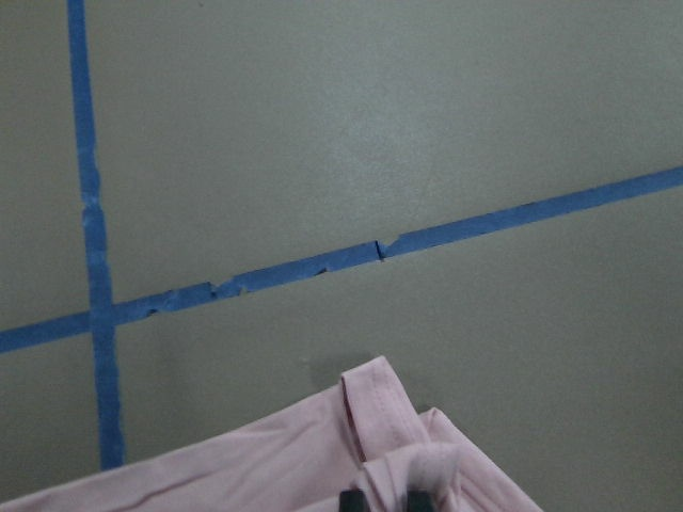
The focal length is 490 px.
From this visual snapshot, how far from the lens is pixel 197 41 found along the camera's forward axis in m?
0.29

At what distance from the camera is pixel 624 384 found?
0.677ft

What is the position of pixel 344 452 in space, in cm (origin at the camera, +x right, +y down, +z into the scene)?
(0.0, 7.7, 19.0)

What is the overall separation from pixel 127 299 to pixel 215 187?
0.222 feet

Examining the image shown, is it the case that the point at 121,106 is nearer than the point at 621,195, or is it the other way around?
the point at 621,195

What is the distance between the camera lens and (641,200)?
245 mm

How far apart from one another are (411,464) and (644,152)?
0.21m

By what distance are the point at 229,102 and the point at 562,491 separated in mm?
242

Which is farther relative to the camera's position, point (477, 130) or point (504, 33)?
point (504, 33)

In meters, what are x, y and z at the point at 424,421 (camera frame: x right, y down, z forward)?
(0.032, 0.067, 0.196)

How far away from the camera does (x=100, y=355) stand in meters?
0.21

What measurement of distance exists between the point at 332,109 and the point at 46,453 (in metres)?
0.21

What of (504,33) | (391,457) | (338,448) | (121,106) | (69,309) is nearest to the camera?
(391,457)

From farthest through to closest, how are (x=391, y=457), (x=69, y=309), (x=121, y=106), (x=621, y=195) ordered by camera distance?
(x=121, y=106), (x=621, y=195), (x=69, y=309), (x=391, y=457)

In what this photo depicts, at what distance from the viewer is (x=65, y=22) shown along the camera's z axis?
0.974 ft

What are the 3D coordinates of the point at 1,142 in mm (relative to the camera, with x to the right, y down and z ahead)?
(-179, -59, 257)

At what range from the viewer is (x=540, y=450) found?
19.5cm

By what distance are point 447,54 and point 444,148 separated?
0.07 metres

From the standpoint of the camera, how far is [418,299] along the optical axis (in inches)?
8.73

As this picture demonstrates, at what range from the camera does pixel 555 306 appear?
0.725 feet

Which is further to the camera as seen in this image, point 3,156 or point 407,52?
point 407,52

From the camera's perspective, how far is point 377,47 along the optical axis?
28.9cm

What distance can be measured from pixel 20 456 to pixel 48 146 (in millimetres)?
152
